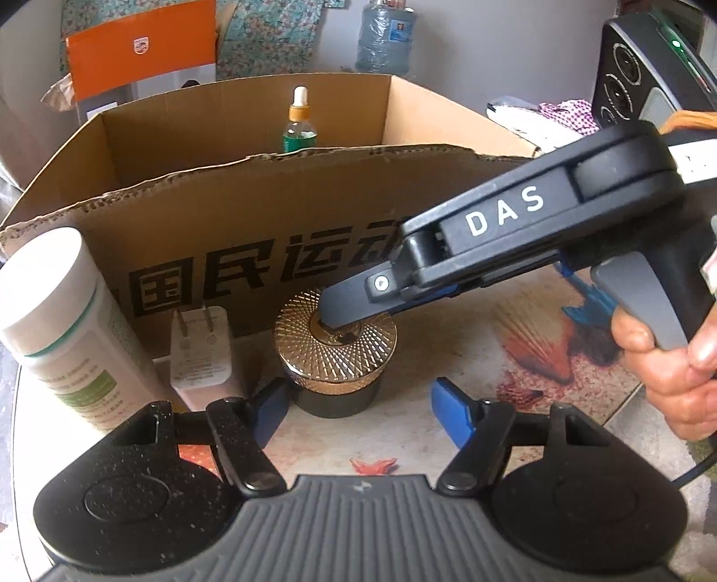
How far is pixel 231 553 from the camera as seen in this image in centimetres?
3.8

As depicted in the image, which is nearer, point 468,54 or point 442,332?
point 442,332

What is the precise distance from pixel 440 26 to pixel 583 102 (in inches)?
58.21

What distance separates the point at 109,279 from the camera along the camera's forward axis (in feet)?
0.406

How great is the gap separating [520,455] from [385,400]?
8.6cm

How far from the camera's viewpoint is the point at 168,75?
2.200 ft

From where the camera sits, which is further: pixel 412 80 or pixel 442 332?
pixel 412 80

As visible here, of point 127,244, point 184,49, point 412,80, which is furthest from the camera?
point 412,80

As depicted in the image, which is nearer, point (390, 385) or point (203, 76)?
point (390, 385)

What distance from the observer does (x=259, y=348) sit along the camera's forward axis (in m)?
0.197

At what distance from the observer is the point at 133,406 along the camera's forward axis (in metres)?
0.124

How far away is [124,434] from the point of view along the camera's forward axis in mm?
67

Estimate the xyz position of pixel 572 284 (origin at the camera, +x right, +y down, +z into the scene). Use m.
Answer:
(0.206, -0.020, 0.278)

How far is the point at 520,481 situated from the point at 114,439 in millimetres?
96

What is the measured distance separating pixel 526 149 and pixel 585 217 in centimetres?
16.8

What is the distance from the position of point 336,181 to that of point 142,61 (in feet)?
3.189

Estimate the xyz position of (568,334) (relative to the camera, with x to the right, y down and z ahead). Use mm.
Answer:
(168, 23, 233)

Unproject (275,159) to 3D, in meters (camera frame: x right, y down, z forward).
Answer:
(-0.034, -0.059, 0.123)

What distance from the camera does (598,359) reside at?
219 mm

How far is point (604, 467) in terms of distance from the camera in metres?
0.054

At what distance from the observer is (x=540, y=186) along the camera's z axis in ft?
0.232

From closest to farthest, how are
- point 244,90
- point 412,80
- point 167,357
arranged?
point 167,357
point 244,90
point 412,80

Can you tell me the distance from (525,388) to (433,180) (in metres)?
0.143
